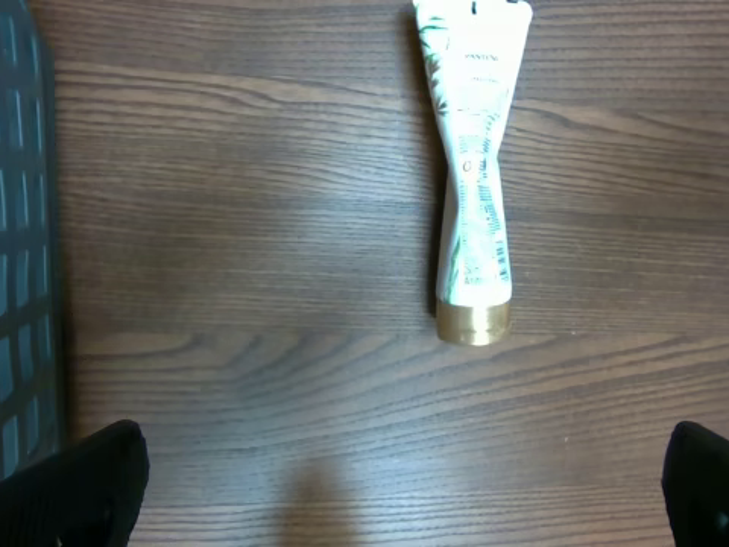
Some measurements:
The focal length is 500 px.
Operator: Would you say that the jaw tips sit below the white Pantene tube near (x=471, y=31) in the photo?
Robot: yes
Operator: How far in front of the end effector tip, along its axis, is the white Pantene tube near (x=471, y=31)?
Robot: around 24.5 cm
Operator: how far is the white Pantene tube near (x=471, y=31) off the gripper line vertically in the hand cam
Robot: 7.4 cm up
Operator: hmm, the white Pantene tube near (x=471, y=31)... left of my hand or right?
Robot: right
